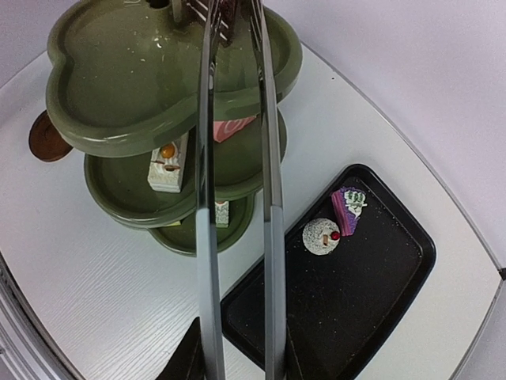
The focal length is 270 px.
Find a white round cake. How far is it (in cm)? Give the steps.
Position in the image: (320, 233)
Opposite edges: (321, 218), (321, 255)
Size in the image = 255 − 218 = 37 px
Actual size ≈ 5.3 cm
Distance = focal length × actual size / size in the image = 270 × 5.3 / 37 = 38.7 cm
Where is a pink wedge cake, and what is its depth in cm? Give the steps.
Position in the image: (349, 199)
Opposite edges: (346, 188), (355, 229)
Size in the image = √((355 − 346)² + (229 − 188)²) = 42 px
Actual size ≈ 6.3 cm
Distance = focal length × actual size / size in the image = 270 × 6.3 / 42 = 40.5 cm
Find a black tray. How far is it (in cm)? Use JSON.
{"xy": [349, 296], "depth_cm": 38.3}
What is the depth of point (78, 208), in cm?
36.7
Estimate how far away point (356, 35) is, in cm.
42.2
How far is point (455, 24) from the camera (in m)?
0.27
